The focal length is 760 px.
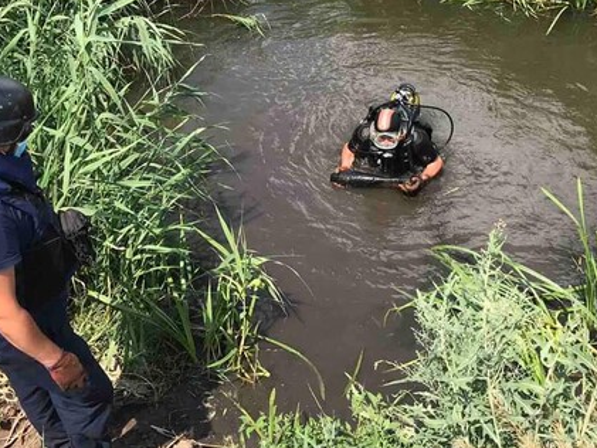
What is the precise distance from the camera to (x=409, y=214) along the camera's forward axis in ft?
17.5

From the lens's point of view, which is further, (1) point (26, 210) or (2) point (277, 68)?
(2) point (277, 68)

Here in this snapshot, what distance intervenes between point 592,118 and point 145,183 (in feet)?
13.9

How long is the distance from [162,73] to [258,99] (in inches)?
37.9

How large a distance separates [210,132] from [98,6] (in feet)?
6.50

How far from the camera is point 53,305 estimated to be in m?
2.66

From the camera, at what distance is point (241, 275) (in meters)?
3.76

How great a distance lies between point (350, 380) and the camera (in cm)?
383

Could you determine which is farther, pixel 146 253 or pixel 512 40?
pixel 512 40

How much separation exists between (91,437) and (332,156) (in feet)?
11.3

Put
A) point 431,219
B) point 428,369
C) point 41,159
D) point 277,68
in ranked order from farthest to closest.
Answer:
point 277,68 > point 431,219 > point 41,159 > point 428,369

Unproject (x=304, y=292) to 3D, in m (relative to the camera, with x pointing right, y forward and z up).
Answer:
(0.03, 4.45, -0.40)

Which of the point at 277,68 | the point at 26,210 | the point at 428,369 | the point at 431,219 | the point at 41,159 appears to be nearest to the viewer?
the point at 26,210

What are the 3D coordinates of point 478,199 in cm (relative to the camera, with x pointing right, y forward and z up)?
(127, 541, 18)

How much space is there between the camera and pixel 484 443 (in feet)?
8.78

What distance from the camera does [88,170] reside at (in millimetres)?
3520

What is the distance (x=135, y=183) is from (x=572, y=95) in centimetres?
450

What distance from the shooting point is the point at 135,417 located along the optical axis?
350 centimetres

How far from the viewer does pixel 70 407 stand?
9.31ft

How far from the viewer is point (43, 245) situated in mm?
2418

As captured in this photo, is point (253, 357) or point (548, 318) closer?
point (548, 318)

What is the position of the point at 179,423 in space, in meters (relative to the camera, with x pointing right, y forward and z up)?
(-0.55, 3.53, -0.92)

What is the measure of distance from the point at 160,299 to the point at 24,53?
158cm
